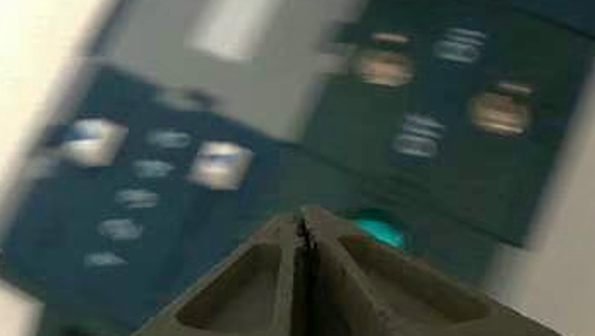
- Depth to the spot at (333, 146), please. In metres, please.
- 0.327 m
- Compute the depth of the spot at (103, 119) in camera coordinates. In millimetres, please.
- 336 mm
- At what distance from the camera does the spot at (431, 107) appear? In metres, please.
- 0.329 m
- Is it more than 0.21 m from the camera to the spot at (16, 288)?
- yes
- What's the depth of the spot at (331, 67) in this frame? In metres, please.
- 0.336 m
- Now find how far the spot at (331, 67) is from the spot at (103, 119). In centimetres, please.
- 10.7 cm
